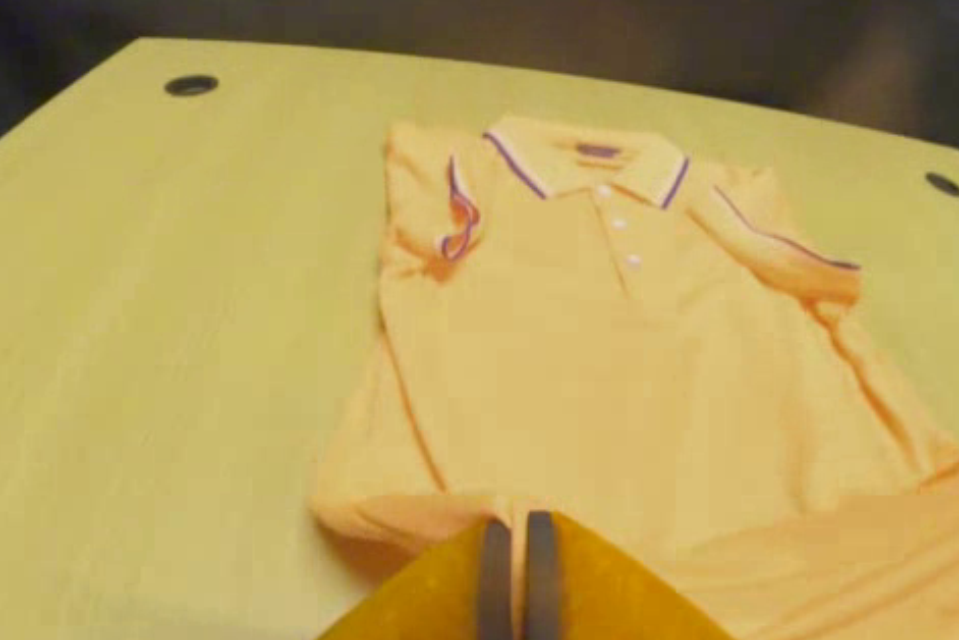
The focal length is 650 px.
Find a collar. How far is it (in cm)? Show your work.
Pixel: (562, 160)
Endpoints: (499, 152), (685, 176)
Size in pixels = sqrt((685 - 499)^2 + (176 - 152)^2) = 188 px
Real size ≈ 17.4 cm
Distance from the camera = focal length * real size / size in pixels = 650 * 17.4 / 188 = 60.2 cm
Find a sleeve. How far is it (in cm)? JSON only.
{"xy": [744, 210], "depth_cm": 52.9}
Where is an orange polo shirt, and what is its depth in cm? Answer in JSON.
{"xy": [636, 378], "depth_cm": 37.3}
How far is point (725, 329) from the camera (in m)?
0.416
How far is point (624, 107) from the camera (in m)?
0.743
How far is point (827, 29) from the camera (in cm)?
74.8
